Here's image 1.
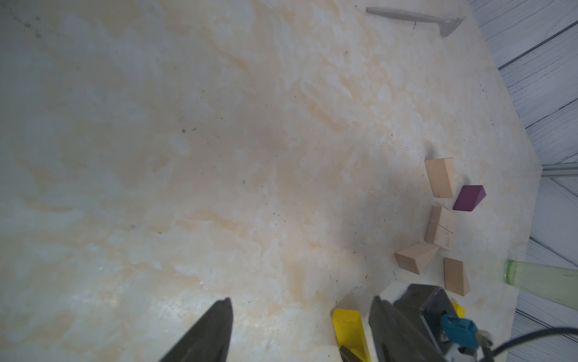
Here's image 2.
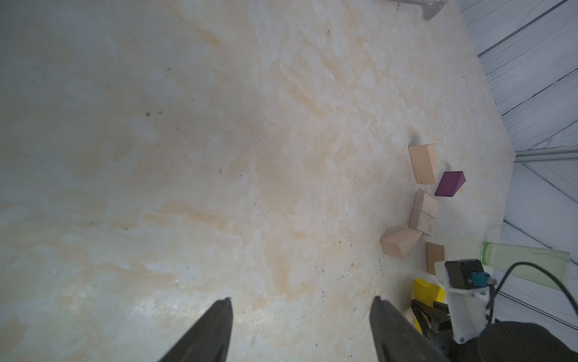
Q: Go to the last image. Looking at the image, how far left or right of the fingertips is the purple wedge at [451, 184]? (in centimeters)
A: 28.9 centimetres to the right
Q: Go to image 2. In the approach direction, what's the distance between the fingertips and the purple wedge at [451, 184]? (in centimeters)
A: about 27.3 centimetres
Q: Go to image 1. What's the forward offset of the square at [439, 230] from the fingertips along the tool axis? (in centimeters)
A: about 19.6 centimetres
